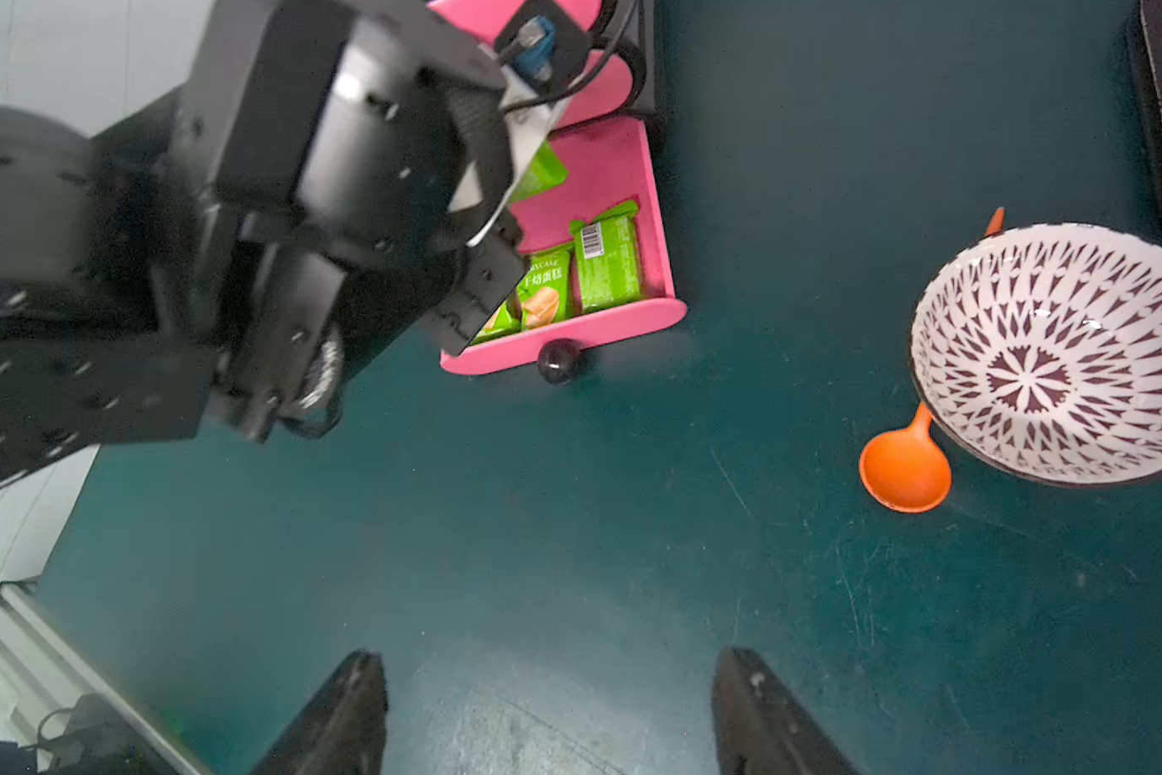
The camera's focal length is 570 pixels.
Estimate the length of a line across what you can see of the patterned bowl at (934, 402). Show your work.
True size ~ 11.7 cm
Edge pixels: (1076, 223), (1076, 485)
Size in the image = 485 - 223 = 262 px
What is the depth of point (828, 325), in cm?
35.3
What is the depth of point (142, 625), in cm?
51.0
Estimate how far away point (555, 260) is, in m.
0.427
